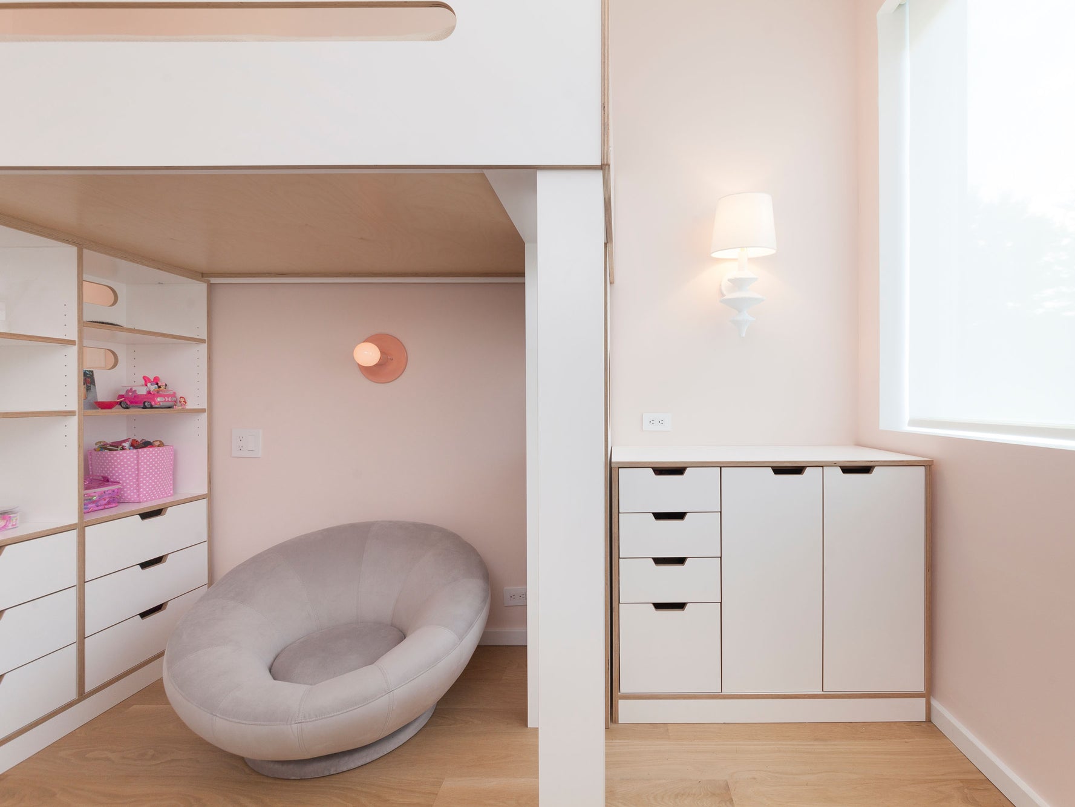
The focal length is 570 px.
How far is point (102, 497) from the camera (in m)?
2.014
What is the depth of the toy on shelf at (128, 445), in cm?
217.6
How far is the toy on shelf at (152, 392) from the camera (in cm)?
222.5
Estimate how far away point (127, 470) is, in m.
2.137
